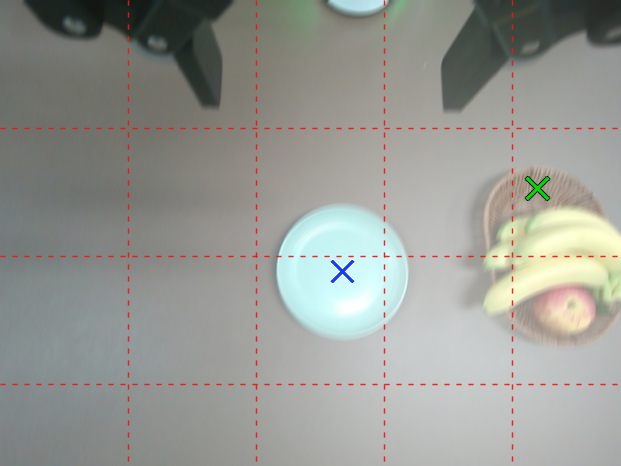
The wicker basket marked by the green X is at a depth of 618 mm.
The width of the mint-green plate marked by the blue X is 199 mm.
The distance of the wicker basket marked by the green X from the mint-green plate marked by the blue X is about 354 mm.
